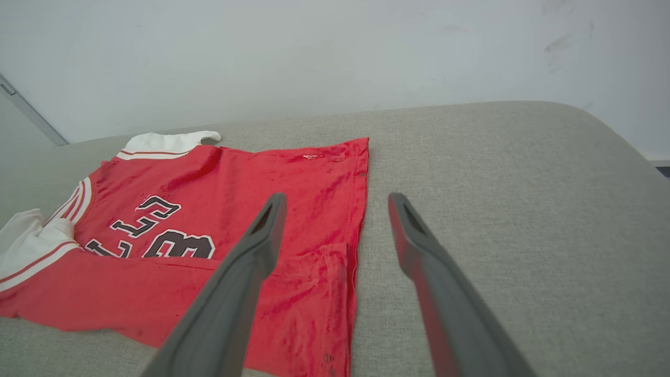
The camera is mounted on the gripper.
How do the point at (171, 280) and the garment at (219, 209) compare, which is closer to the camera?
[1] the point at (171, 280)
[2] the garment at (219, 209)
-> [1] the point at (171, 280)
